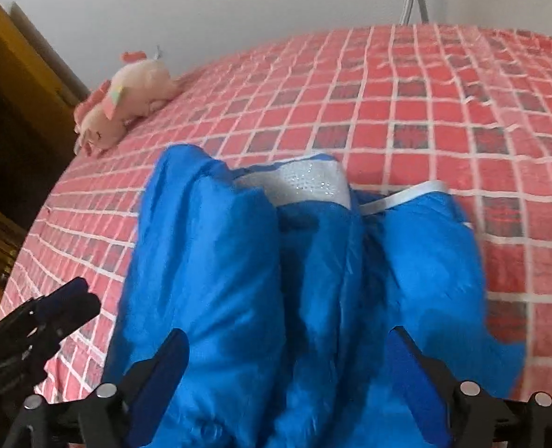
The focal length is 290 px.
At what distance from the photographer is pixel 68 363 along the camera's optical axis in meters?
0.289

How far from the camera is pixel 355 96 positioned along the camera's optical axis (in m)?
0.352

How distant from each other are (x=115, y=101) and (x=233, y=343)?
2.185ft

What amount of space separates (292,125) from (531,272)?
0.317 meters

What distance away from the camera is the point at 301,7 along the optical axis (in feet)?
2.582

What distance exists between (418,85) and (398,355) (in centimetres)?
35.9

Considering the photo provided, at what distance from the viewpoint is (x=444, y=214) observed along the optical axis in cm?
17.0

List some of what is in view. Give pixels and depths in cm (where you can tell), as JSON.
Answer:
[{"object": "bedcover", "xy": [545, 168]}, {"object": "blue garment", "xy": [241, 308], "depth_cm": 13.8}]

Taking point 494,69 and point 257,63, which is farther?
point 257,63

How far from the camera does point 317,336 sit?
0.473 feet

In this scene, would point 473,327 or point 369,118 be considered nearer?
point 473,327

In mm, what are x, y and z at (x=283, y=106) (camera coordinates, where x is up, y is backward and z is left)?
(176, -404, -10)

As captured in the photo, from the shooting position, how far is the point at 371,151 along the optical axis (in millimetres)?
285

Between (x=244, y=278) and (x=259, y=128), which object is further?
(x=259, y=128)

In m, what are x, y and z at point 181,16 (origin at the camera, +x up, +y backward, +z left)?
(0.875, -0.922, 0.395)

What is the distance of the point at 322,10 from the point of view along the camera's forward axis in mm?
774

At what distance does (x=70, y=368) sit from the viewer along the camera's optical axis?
0.283 m

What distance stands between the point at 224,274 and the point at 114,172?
0.525 m
